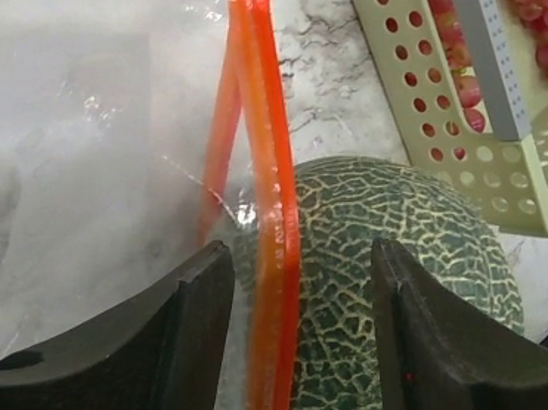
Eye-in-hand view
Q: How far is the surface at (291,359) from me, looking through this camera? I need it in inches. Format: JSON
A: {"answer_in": 6.1}
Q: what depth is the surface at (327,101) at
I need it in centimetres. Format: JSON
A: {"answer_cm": 28.6}
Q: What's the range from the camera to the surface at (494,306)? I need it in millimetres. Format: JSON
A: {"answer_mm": 164}
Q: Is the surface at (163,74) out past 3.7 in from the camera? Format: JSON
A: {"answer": true}
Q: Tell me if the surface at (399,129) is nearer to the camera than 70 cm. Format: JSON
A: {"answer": true}
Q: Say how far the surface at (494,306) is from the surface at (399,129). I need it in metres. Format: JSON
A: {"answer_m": 0.170}
